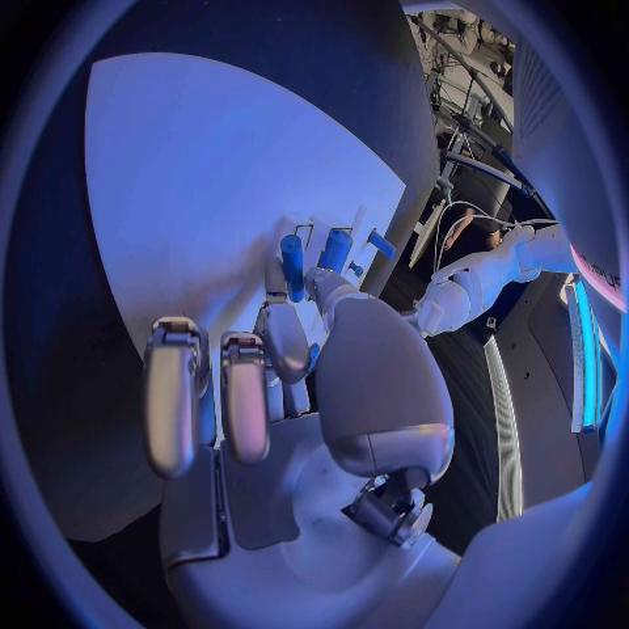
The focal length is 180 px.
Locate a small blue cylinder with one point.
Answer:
(292, 266)

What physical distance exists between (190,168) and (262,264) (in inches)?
3.00

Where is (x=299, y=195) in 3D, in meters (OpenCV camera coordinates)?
(-0.008, -0.069, 0.120)

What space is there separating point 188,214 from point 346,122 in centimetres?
12.9

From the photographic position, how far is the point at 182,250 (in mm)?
79

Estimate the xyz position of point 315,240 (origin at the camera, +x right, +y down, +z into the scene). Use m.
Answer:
(0.004, -0.049, 0.144)

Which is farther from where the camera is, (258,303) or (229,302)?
(258,303)

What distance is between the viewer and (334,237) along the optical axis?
0.482 feet

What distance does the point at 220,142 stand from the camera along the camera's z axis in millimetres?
64

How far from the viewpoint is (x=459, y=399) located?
1.169 metres

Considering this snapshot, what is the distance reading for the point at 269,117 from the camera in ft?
0.239

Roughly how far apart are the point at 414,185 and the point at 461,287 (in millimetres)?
208

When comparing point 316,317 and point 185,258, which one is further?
point 316,317

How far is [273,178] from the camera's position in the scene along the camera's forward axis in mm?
97

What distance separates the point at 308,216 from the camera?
5.48 inches

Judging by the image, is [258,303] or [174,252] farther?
[258,303]

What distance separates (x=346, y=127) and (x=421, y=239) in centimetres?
159.7

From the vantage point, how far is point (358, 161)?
14.5 cm
